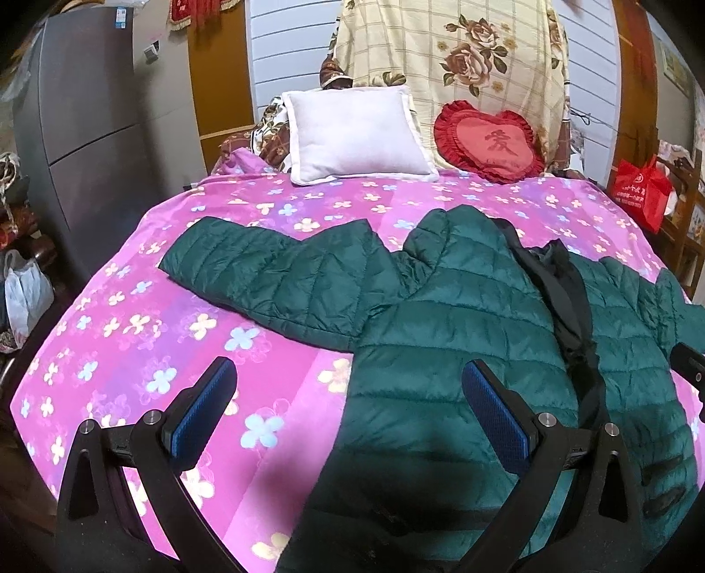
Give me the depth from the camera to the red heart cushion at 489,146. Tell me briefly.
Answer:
Around 31.4 inches.
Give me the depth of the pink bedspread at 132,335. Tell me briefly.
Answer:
Around 11.4 inches.
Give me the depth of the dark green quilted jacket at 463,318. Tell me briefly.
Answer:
Around 9.6 inches.
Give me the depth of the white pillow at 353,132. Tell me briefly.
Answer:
Around 26.9 inches.
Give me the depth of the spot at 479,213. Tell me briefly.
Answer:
Around 13.4 inches.
